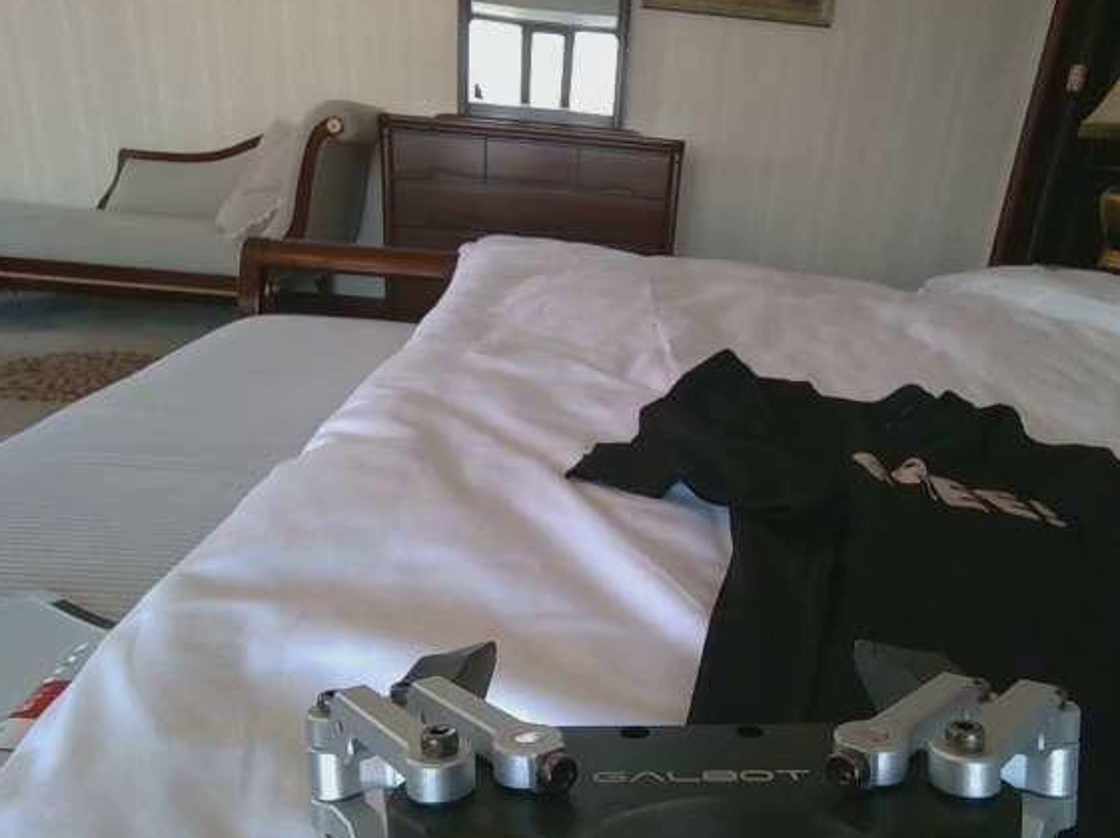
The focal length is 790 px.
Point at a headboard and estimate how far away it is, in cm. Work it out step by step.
Location: (464, 178)
Endpoints: (384, 181), (677, 190)
Span in the image = √((677 - 384)² + (190 - 181)²) = 293 px
Real span ≈ 111.5 cm
Distance = focal length · real span / span in the image = 790 · 111.5 / 293 = 300.6 cm
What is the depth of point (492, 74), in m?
3.229
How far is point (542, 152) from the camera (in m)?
2.957
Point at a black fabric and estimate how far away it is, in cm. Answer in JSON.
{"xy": [903, 517], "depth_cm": 49.5}
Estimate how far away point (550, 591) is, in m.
0.402
